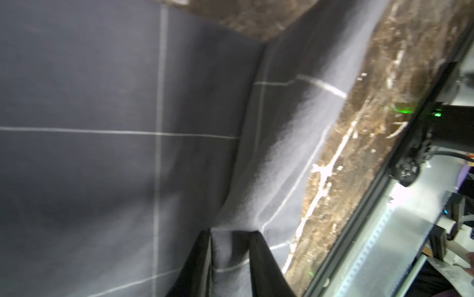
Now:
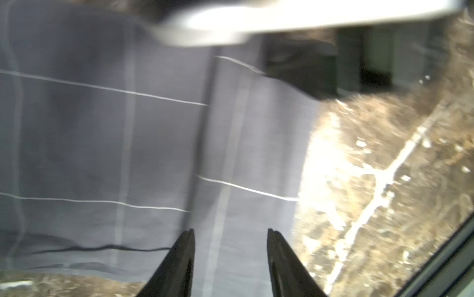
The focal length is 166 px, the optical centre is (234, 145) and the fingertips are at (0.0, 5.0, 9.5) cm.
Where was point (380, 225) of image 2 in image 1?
[320, 212]
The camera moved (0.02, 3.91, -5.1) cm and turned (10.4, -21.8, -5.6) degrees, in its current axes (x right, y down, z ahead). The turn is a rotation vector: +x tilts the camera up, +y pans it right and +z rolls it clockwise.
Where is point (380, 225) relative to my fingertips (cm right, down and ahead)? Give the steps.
In image 1: (320, 212)
Lens distortion: small
With the camera's turn undone = (320, 212) rotated by (-10.4, 21.8, 5.6) degrees = (434, 303)
Disparity in y = 303 - 225 = 78 px
Pixels from centre = 303 - 145 = 158 px
Depth = (focal length * move down - pixels from centre * move ahead) / disparity = (166 * 3.91 - 158 * (-5.1)) / 78 = (649.06 - (-805.8)) / 78 = 1454.86 / 78 = 18.7 cm
Right of the camera: about 16.5 cm
Down from the camera: about 8.5 cm
Offset = (right, down, depth) - fingertips = (16.5, 8.5, 18.7) - (0.0, 5.0, 9.5) = (16.5, 3.5, 9.2) cm
Between the fingers? no
